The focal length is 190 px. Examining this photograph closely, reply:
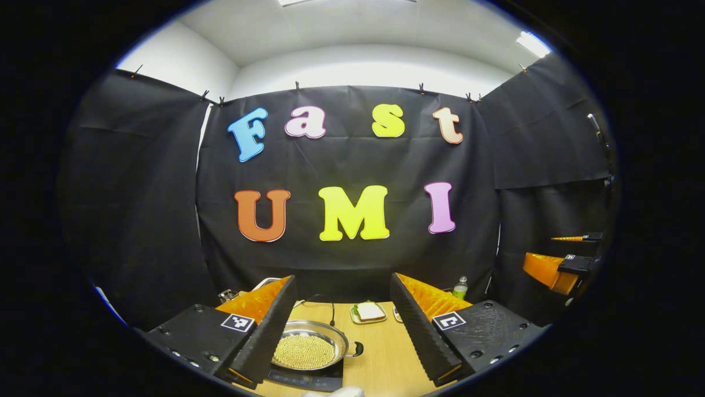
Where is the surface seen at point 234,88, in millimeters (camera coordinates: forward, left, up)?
(926, 868, 933)

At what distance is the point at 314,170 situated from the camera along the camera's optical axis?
2.924 feet

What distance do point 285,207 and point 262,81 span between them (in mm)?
1037

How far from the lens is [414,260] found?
854 mm

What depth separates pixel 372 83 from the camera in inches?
38.02

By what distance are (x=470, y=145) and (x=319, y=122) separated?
2.954 ft

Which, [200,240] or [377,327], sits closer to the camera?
[377,327]

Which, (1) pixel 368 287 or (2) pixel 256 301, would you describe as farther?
(1) pixel 368 287

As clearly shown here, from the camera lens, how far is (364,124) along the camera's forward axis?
3.017ft

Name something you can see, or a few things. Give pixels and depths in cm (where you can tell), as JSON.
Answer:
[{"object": "sandwich", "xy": [369, 312], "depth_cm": 62.0}, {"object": "wooden table", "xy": [383, 363]}, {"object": "pot", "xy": [308, 346]}, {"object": "green bottle", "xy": [459, 287], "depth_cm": 55.5}, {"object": "dark induction cooktop", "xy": [308, 379]}]

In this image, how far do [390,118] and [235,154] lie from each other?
89.0cm

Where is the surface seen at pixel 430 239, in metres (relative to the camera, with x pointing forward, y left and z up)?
(0.865, -0.400, -0.237)

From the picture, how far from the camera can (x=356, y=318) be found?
2.013ft

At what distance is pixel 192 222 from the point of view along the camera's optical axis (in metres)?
0.701

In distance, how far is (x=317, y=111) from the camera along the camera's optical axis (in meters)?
0.909

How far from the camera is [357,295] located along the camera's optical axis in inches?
32.61

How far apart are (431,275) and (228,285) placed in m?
1.147
